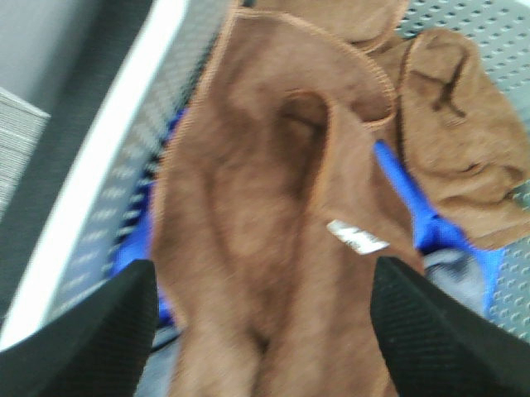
[request] What is the remaining forward travel for the fingers to reach the towel @ (265,165)?
A. 29 millimetres B. 233 millimetres C. 58 millimetres D. 116 millimetres
[reply] D.
[request] Is the grey basket @ (117,183) within 41 millimetres of the gripper's line of approach?
A. No B. Yes
[reply] A.
[request] how far left-right is the towel @ (265,165) relative to the hand
I need it in mm.
[reply] 3 millimetres to the right
[request] Tool tip moves 40 millimetres along its heading. Still short of the grey basket @ (117,183) afterwards?
A. Yes B. No
[reply] A.
